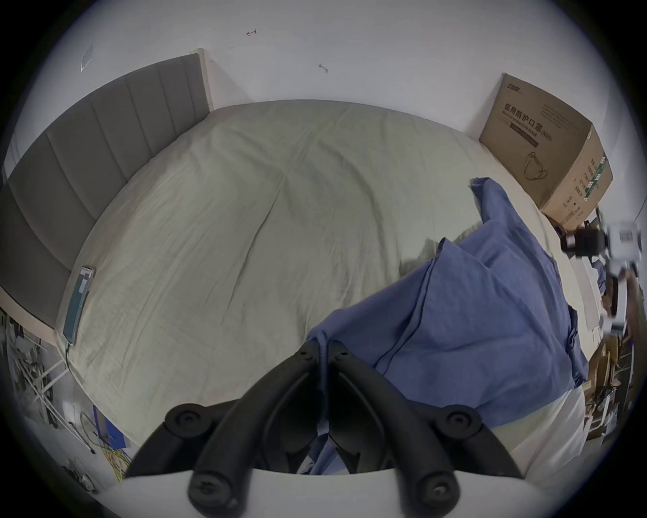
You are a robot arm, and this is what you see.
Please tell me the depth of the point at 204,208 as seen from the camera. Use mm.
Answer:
Approximately 270 millimeters.
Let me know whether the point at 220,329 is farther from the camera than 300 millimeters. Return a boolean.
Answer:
False
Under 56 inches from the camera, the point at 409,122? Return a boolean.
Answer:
True
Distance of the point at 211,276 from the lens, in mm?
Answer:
Approximately 208 millimeters.
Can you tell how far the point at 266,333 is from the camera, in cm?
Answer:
Approximately 18 centimeters.
